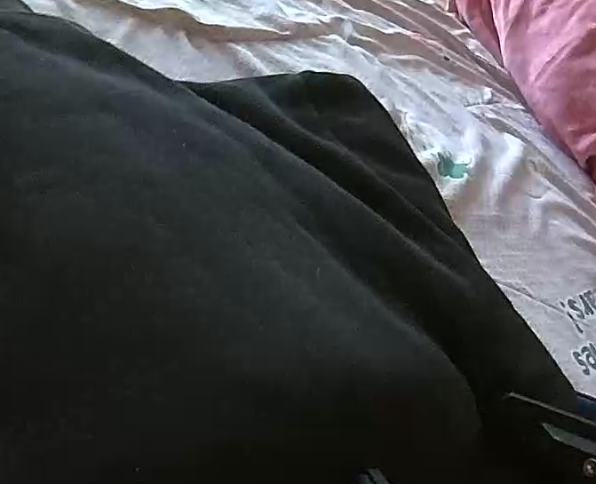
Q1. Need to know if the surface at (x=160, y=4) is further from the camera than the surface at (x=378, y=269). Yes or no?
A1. yes

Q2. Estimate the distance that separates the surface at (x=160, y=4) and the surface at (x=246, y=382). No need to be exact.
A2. Approximately 0.34 m.

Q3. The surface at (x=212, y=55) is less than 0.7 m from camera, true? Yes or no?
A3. yes

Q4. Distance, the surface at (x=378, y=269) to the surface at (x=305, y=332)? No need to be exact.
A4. ~0.05 m

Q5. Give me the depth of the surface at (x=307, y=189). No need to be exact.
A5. The depth is 0.17 m.

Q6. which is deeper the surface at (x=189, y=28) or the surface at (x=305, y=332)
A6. The surface at (x=189, y=28) is the farther one.

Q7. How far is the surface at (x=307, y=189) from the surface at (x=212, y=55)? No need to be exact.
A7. ~0.21 m

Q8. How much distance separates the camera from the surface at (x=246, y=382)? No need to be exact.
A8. Around 0.10 m.

